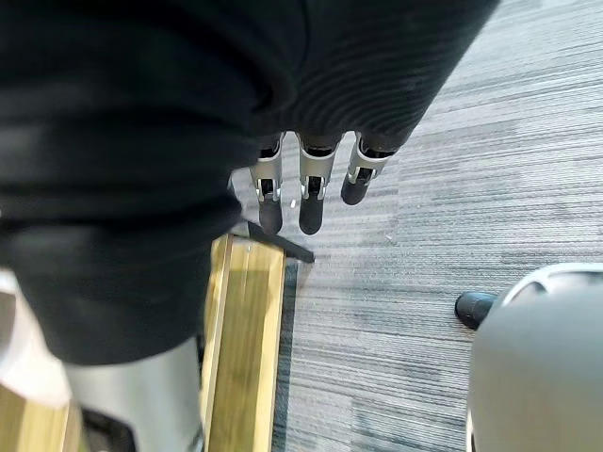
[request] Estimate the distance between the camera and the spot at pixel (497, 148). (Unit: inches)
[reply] Approximately 20.2 inches.
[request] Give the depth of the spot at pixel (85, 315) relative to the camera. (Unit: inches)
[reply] Approximately 1.8 inches.
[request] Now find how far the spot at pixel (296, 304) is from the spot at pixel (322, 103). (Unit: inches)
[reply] Approximately 23.7 inches.
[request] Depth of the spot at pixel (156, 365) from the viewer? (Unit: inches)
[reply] Approximately 2.1 inches.
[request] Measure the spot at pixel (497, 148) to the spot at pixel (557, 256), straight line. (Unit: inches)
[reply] Approximately 8.3 inches.
